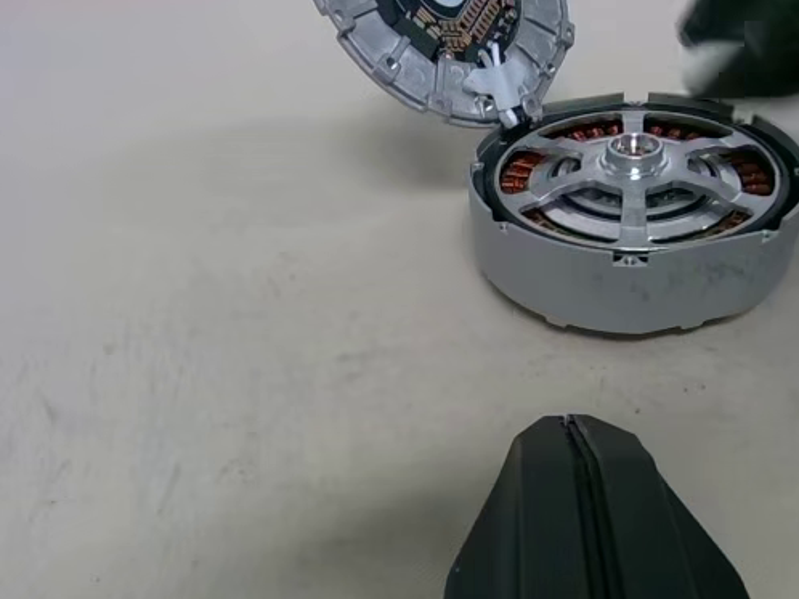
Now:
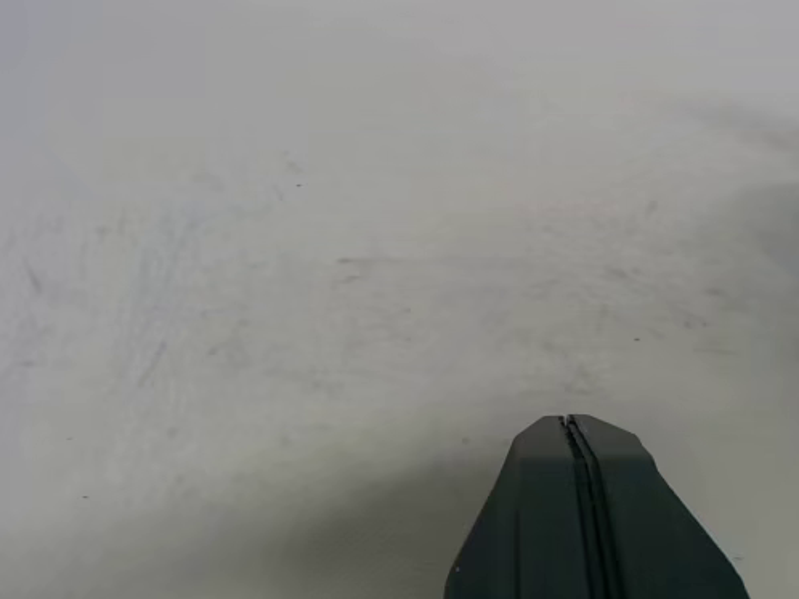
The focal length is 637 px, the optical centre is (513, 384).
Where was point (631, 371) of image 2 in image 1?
hidden
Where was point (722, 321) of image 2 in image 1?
[718, 383]
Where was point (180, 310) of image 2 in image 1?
[191, 428]
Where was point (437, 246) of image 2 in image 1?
[432, 331]
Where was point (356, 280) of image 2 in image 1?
[357, 376]
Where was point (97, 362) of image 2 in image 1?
[117, 492]
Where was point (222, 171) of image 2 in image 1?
[217, 270]
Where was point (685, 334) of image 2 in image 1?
[682, 402]
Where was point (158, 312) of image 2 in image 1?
[169, 432]
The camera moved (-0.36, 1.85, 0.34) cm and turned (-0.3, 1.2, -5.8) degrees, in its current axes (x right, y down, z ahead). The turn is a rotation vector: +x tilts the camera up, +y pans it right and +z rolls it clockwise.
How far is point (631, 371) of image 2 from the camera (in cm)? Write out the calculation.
Same point in image 1: hidden, so can't triangulate
Estimated depth ≈ 13.6 cm
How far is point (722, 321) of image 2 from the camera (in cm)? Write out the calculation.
Same point in image 1: (718, 383)
Lens distortion: small
Corrected for the turn = (718, 383) rotated by (0.3, -1.2, 5.8) degrees = (703, 400)
Disparity in y = 400 - 321 = 79 px
Pixels from centre = 400 - 384 = 16 px
Depth = (focal length * move down - pixels from centre * move ahead) / disparity = (637 * 1.85 - 16 * 0.34) / 79 = (1178.45 - 5.44) / 79 = 1173.01 / 79 = 14.8 cm
